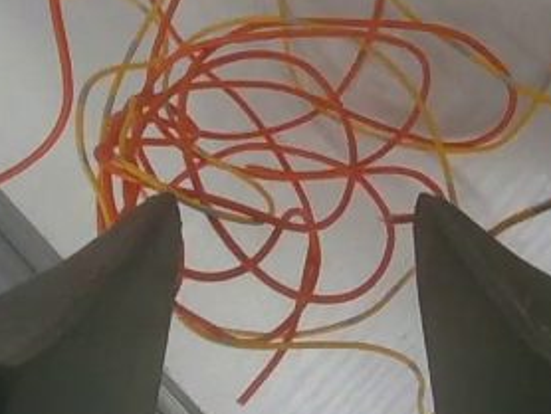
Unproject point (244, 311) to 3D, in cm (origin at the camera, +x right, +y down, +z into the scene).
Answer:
(-1.0, 3.3, 25.0)

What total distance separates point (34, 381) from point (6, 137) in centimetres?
22.3

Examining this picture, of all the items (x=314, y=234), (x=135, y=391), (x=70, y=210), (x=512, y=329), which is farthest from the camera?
(x=70, y=210)

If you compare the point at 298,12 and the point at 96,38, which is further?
the point at 96,38

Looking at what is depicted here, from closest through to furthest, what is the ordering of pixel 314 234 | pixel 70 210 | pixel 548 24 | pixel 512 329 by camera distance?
pixel 512 329 < pixel 548 24 < pixel 314 234 < pixel 70 210

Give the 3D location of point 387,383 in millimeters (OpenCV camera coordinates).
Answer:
(33, 51, 231)

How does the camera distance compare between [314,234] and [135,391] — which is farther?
[314,234]

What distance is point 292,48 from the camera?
214 millimetres

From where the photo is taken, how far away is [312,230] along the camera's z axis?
22.9 centimetres

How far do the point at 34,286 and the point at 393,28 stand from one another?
12.8 cm

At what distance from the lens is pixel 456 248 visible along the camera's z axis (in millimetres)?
116

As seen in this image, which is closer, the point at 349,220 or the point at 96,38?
the point at 349,220

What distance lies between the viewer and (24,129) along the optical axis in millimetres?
275

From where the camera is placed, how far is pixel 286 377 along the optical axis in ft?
0.817

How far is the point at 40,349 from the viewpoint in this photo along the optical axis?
81 mm

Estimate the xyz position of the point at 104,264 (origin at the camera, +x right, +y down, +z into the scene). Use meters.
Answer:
(-0.024, 0.008, 0.110)

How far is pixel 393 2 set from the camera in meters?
0.196

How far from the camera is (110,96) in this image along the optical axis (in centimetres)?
25.1

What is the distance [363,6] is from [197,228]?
91 mm

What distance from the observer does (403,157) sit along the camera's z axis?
20.8 centimetres

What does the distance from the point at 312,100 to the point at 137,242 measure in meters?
0.106

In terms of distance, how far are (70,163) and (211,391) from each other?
91mm

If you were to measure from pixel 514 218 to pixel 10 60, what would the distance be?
17.8 centimetres
